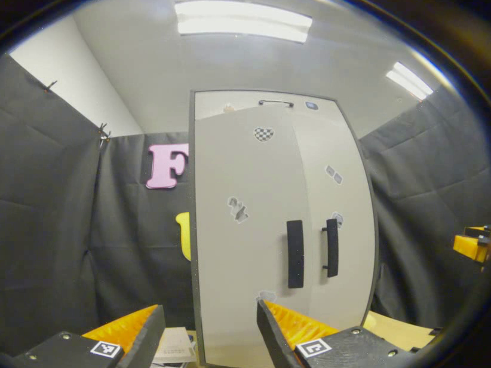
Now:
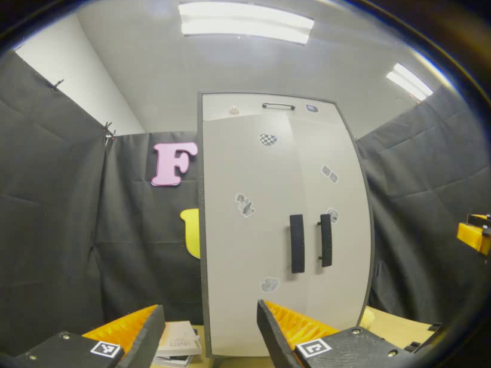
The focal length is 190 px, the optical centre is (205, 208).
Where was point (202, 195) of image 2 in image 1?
[193, 197]
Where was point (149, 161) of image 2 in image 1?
[144, 163]
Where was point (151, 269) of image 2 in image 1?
[146, 274]
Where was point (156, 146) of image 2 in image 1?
[151, 148]
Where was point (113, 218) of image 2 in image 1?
[108, 222]
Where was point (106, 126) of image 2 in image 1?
[101, 127]
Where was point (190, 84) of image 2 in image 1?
[188, 84]
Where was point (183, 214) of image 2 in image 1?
[178, 218]
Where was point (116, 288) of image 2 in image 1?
[110, 293]
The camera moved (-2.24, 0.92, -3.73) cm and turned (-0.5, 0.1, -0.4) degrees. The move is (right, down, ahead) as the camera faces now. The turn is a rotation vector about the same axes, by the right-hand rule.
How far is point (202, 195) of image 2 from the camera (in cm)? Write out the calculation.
In image 1: (193, 197)
Lens distortion: small
Corrected for the turn = (193, 197) rotated by (0.5, -0.1, 0.4) degrees = (193, 195)
Parallax in x = 193 − 202 = -9 px, too small to triangulate
Estimated depth ≈ 51.4 cm
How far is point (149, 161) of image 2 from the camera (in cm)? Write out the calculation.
In image 1: (144, 163)
Lens distortion: too large to triangulate
Estimated depth ≈ 121.4 cm
